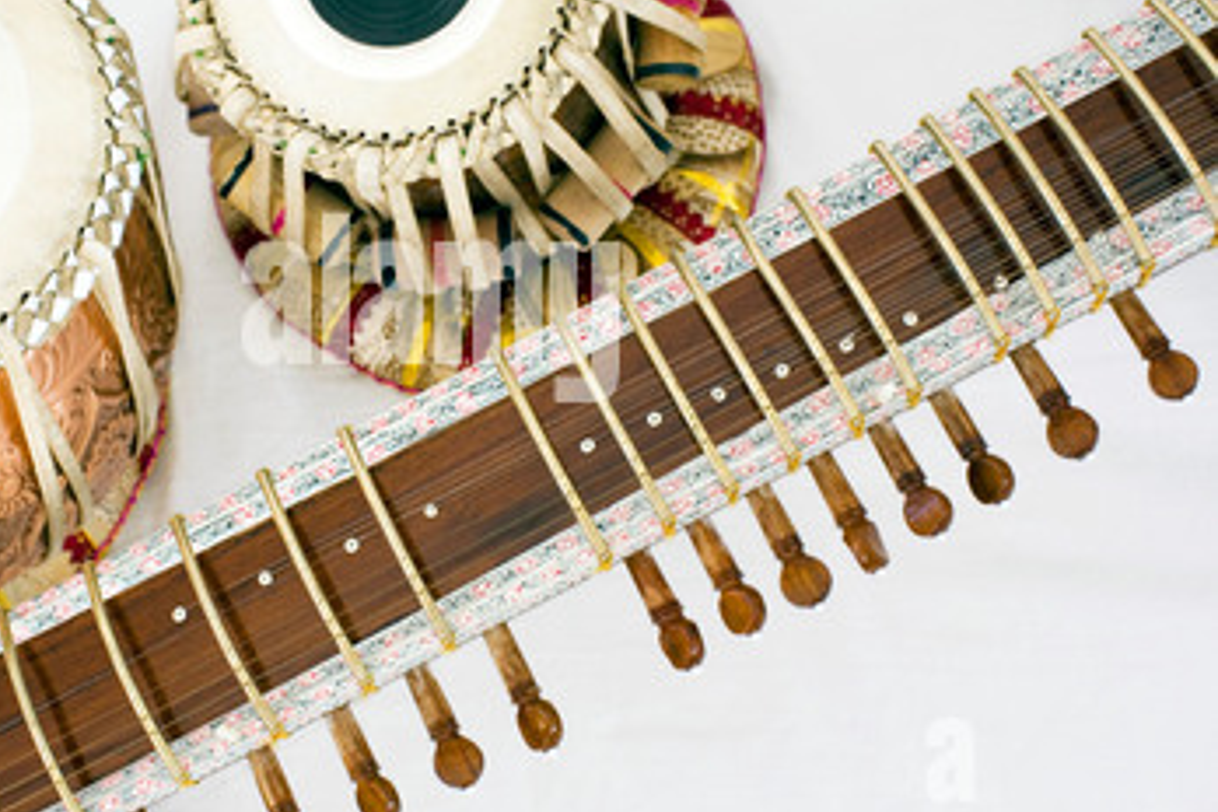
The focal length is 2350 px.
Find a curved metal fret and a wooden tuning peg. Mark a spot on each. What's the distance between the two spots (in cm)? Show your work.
Curved metal fret: at (36, 726), depth ≈ 91.1 cm
Wooden tuning peg: at (526, 691), depth ≈ 90.7 cm
Difference in the image plane ≈ 19.0 cm
Depth difference = 91.1 - 90.7 = 0.4 cm
Distance = sqrt(difference in the image plane^2 + depth difference^2) = sqrt(19.0^2 + 0.4^2) = 19.0 cm
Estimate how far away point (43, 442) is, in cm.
93.9
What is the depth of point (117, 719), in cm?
91.9
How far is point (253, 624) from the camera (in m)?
0.92
